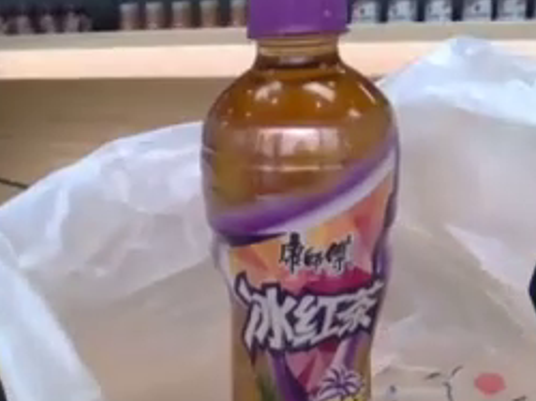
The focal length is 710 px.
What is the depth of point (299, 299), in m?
0.218
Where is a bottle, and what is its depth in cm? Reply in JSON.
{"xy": [299, 129], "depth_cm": 20.5}
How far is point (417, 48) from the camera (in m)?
0.391
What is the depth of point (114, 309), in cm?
33.2
